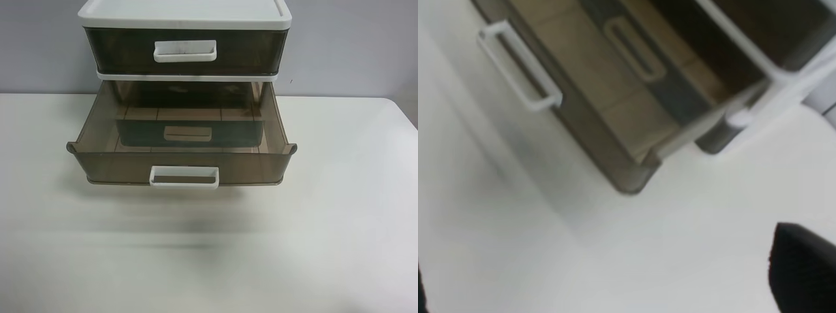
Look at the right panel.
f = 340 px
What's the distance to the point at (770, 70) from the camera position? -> The point at (770, 70) sits about 304 millimeters away.
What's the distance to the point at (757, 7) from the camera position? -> The point at (757, 7) sits about 298 millimeters away.
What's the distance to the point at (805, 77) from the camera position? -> The point at (805, 77) sits about 322 millimeters away.
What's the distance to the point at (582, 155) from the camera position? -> The point at (582, 155) sits about 417 millimeters away.
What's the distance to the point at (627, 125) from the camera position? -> The point at (627, 125) sits about 388 millimeters away.
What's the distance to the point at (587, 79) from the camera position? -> The point at (587, 79) sits about 414 millimeters away.
